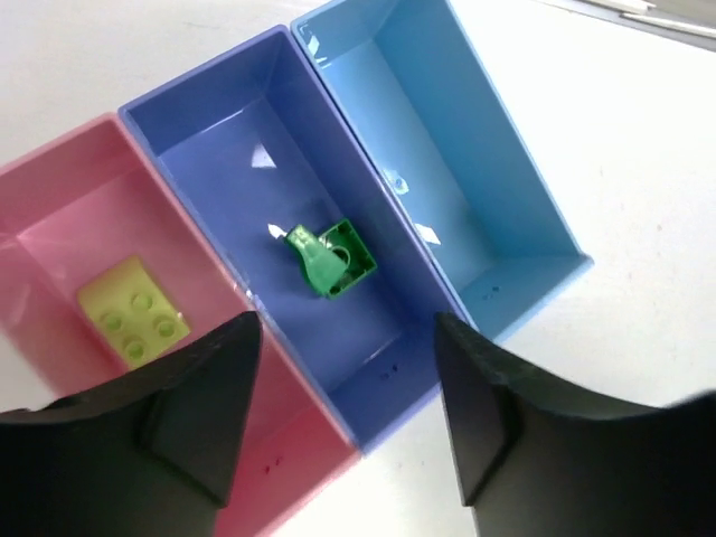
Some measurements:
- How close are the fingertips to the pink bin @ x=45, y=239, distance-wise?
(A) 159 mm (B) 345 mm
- (A) 159 mm
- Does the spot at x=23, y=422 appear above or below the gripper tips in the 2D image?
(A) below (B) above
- (A) below
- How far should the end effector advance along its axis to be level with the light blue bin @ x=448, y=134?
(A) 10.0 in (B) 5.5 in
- (B) 5.5 in
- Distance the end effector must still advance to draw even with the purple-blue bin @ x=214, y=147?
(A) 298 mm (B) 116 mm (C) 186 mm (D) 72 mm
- (B) 116 mm
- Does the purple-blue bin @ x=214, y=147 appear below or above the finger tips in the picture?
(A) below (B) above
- (B) above
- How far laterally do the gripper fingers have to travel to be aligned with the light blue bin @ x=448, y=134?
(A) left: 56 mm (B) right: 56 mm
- (B) right: 56 mm
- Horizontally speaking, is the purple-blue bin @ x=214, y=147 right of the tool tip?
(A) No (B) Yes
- (A) No
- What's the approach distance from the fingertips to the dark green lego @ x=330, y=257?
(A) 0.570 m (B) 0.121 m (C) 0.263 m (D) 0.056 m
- (D) 0.056 m
